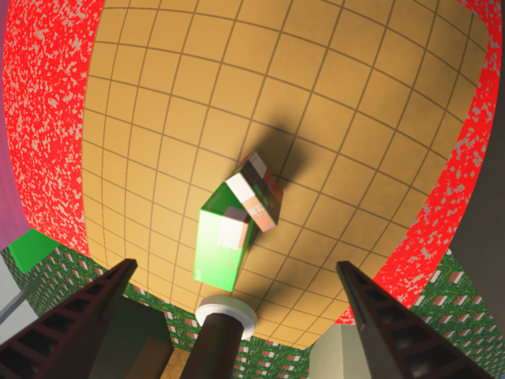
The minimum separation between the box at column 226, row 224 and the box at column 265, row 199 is 0.6 cm.
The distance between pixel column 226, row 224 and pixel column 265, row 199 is 3.7 cm.
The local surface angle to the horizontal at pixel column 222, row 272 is 0°.
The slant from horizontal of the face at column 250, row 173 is 90°.
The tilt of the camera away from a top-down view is 26°.
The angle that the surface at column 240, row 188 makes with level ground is 0°.
